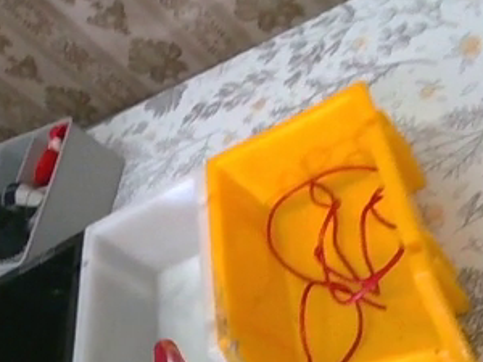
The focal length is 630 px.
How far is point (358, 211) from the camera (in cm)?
42.5
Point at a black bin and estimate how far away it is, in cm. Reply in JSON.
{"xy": [26, 337], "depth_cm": 55.4}
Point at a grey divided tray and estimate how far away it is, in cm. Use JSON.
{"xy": [71, 185], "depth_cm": 59.5}
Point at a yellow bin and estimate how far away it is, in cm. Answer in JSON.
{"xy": [437, 353], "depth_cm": 30.5}
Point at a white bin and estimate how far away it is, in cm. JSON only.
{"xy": [139, 280], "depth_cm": 51.2}
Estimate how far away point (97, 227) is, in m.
0.494
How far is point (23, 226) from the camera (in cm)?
58.2
